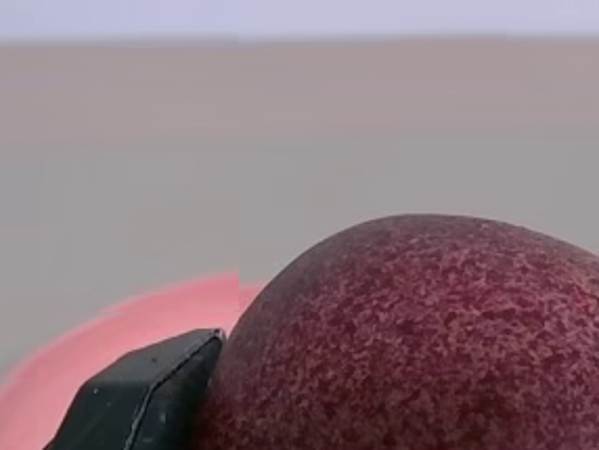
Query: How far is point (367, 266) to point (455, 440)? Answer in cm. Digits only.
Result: 2.0
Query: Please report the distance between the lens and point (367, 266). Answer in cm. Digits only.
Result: 7.8
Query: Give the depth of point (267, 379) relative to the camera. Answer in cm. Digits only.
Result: 7.4
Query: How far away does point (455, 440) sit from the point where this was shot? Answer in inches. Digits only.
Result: 2.5
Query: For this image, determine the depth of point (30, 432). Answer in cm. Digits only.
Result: 24.5
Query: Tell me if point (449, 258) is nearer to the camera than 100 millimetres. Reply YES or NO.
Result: YES
